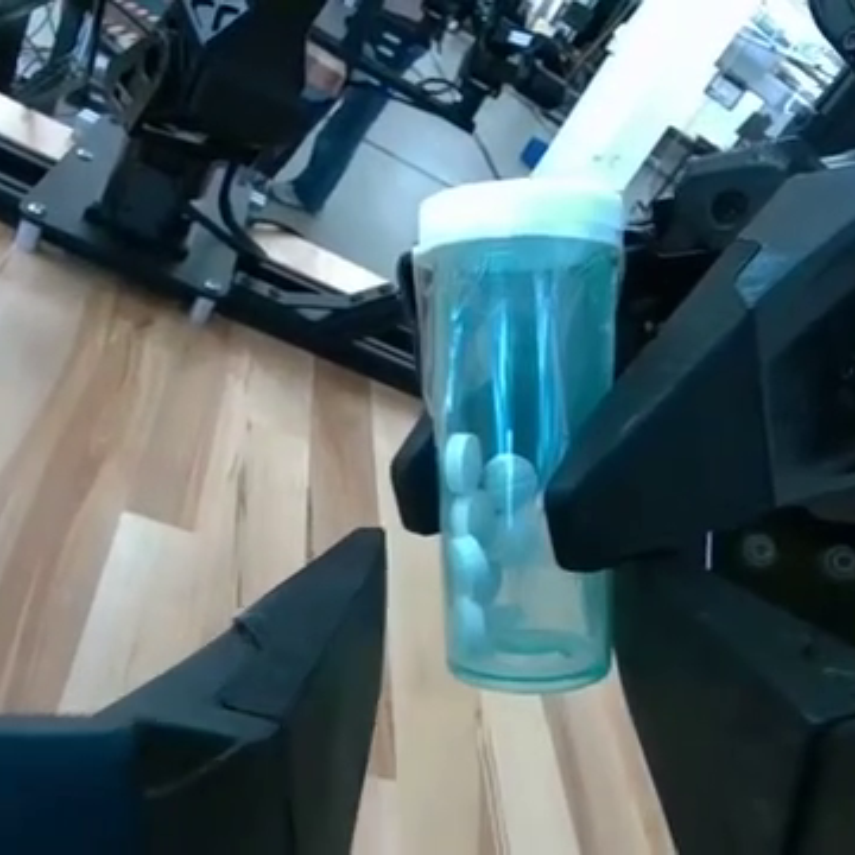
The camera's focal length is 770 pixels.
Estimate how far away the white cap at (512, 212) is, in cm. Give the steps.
Physical size ≈ 2.8 cm
Edges: (419, 217), (623, 207)
Size in pixels = √((623 - 419)² + (217 - 207)²) = 204 px
Depth = focal length × physical size / size in pixels = 770 × 2.8 / 204 = 10.6 cm
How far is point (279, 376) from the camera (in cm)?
49.6
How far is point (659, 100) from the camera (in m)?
4.033
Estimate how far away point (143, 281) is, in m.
0.478
